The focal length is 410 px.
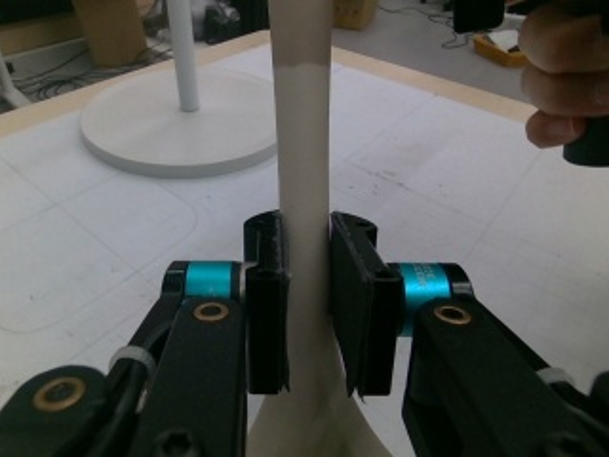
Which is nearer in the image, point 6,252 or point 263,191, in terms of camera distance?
point 6,252

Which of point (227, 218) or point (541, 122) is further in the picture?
point (227, 218)

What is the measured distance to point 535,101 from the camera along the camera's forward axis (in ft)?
0.565

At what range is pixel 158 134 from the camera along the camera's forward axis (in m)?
0.352

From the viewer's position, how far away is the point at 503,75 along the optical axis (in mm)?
2315

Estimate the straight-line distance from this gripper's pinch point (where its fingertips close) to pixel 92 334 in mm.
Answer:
161

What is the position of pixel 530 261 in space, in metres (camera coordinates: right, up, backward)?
(0.150, -0.022, -0.290)

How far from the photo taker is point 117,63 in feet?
6.653

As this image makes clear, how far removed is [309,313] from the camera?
9.2 cm

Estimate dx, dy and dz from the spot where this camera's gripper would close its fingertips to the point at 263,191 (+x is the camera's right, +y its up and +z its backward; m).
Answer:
(-0.032, 0.035, -0.210)

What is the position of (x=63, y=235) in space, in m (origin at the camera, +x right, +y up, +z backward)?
(-0.165, -0.005, -0.267)

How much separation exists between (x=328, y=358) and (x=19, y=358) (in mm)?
187

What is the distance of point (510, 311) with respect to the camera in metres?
0.256

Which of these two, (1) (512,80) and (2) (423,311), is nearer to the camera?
(2) (423,311)

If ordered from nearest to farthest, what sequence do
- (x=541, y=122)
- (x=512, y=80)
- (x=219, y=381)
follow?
1. (x=219, y=381)
2. (x=541, y=122)
3. (x=512, y=80)

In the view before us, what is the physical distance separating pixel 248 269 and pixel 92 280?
0.672 feet

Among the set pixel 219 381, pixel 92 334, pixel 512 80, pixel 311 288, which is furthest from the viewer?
pixel 512 80

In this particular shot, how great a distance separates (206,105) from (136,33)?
194.9cm

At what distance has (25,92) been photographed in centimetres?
176.2

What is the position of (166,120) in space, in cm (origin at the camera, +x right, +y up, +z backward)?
(-12.8, 10.0, -37.1)

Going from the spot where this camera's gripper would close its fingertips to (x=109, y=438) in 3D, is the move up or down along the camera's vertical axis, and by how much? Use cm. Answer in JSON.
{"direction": "down", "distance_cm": 1.9}

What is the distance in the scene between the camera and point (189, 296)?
0.239 feet

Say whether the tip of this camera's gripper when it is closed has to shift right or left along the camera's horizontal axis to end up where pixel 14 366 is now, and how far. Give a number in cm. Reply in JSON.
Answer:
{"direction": "left", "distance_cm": 14.7}

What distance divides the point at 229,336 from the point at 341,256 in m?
0.034

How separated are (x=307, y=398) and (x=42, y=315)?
0.636 feet

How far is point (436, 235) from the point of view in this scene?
11.90 inches

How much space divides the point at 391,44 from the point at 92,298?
2.707 metres
